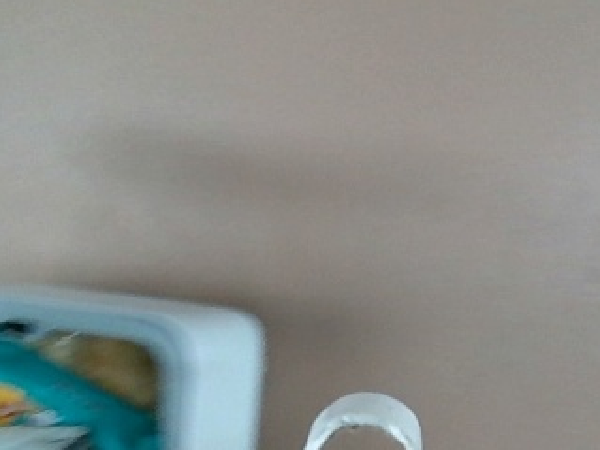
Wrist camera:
- how far away is the point at 465,89 from the camera in this shot
- 37.7 centimeters from the camera.
- Taking 10 centimeters as the threshold, is the bin seen at 209,428 beyond it from the camera? (yes/no)
Write "none" for anything that's not in the picture.
- Yes.
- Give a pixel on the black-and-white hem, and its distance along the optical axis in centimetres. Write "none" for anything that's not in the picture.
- none
